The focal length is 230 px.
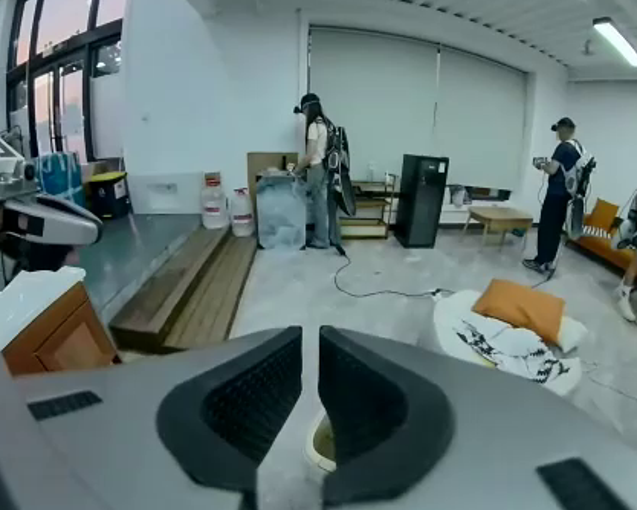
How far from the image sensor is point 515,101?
7.964 feet

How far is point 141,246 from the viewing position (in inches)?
71.23

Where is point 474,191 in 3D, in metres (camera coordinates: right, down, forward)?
(2.506, -0.954, 3.240)

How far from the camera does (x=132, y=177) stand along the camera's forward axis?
7.827 ft

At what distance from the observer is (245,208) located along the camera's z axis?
245.6 cm

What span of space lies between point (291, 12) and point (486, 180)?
3502mm

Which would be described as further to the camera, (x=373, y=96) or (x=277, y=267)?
(x=373, y=96)

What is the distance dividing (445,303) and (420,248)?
51.22 inches

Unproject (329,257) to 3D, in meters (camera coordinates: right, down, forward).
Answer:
(0.109, 0.025, 2.369)

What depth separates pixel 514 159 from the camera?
282.3 cm

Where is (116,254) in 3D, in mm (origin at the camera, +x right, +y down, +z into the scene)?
(-1734, 44, 1646)

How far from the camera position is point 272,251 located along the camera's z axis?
2.455 meters

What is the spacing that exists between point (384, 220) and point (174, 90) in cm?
306.1

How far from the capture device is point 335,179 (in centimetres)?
210.1

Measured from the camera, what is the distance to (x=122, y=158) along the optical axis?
8.335 feet

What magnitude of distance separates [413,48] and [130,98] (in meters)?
3.676

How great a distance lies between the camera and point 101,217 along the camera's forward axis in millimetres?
2318

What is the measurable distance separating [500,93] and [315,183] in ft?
10.305

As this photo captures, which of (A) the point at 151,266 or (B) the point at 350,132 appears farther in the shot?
(B) the point at 350,132

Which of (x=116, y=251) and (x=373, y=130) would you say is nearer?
(x=116, y=251)

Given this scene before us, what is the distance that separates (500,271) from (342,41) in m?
3.149
